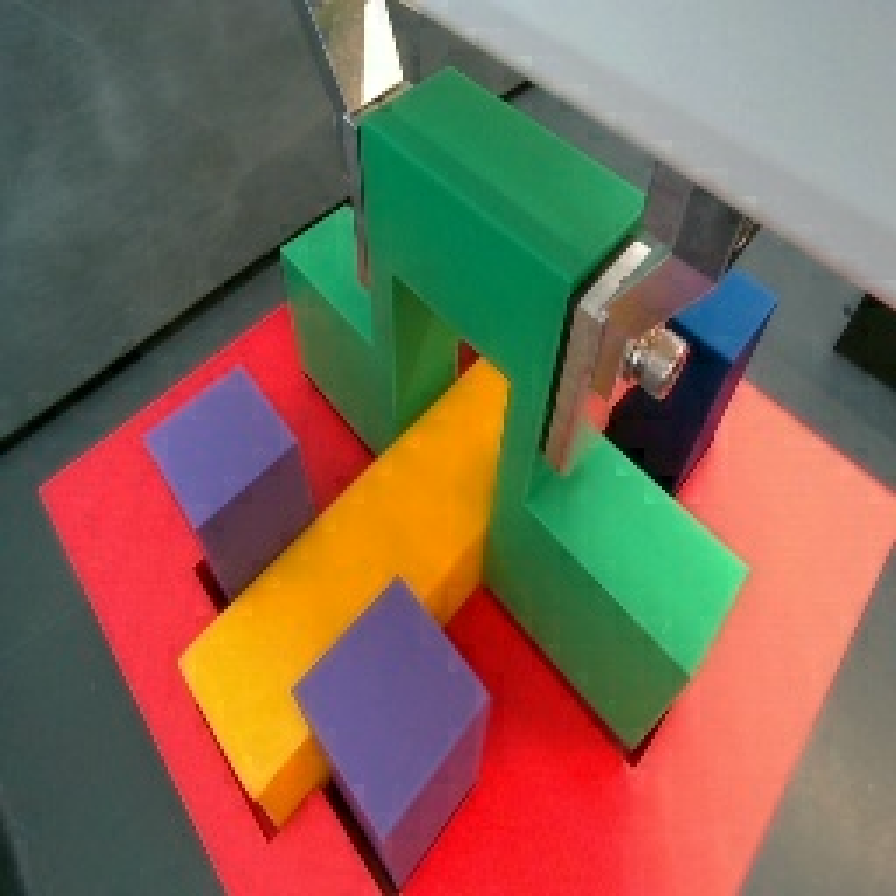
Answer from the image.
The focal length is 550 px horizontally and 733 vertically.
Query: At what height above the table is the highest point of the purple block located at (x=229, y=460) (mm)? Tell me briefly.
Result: Its top is 107 mm up.
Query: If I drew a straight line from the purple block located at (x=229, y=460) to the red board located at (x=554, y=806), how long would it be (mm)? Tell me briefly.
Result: ~115 mm
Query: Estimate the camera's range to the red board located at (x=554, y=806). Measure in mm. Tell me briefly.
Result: 154 mm from the camera.
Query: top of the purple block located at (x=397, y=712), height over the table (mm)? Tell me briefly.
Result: Its top is 108 mm up.
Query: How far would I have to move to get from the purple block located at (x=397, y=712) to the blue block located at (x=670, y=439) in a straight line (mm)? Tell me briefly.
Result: approx 123 mm
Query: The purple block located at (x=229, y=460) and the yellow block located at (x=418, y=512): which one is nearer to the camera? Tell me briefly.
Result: Going with the purple block.
